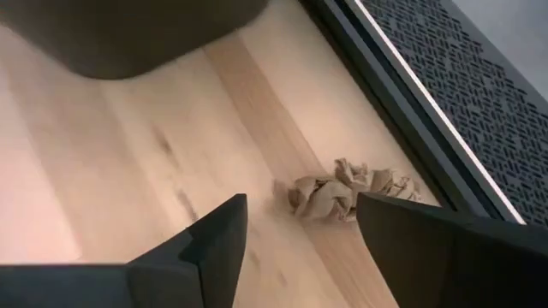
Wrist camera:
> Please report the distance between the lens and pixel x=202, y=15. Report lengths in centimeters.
18.1 cm
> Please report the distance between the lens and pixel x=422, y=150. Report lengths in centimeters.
17.5 cm
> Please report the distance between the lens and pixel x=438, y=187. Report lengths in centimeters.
17.2 cm
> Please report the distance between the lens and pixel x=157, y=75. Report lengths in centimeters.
16.9 cm
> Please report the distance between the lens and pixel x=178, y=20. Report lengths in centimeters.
17.7 cm
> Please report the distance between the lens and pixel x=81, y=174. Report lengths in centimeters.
14.8 cm
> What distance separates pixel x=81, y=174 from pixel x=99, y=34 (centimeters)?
8.6 cm
